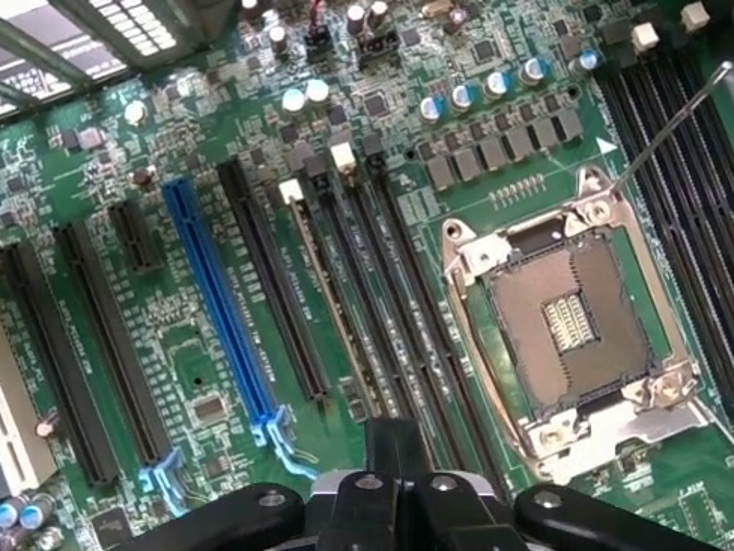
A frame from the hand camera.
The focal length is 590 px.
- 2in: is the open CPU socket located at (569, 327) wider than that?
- Yes.
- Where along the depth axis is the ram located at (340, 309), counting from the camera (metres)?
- 0.217m.
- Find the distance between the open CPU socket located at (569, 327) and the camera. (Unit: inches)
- 8.8in.
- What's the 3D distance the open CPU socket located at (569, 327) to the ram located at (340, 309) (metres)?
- 0.087m.
